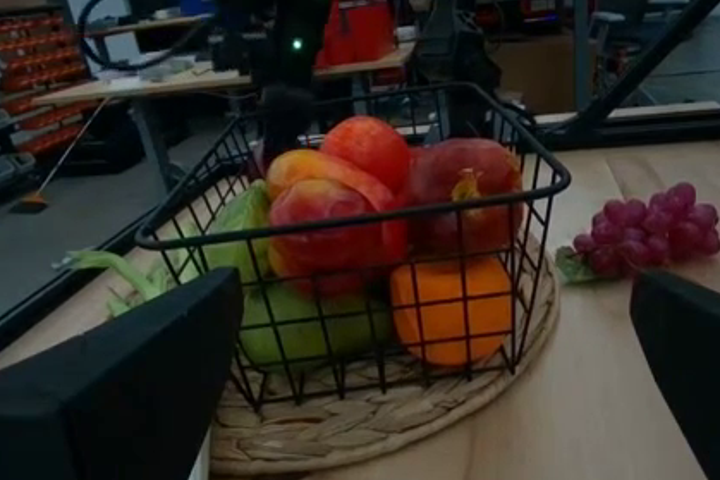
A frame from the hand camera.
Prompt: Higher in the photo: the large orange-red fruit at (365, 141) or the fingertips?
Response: The large orange-red fruit at (365, 141).

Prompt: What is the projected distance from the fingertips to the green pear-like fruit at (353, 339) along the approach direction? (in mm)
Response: 190 millimetres.

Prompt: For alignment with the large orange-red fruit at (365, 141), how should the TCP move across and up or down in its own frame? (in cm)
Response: Left by 3.3 centimetres; down by 3.7 centimetres.

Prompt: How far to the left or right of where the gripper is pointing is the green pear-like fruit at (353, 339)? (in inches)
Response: Left by 1.5 inches.

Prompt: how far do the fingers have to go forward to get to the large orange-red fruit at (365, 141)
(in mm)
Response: 278 millimetres.

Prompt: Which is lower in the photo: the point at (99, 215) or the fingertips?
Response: The fingertips.

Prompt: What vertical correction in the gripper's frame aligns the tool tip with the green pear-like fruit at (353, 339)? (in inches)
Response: Down by 5.4 inches.

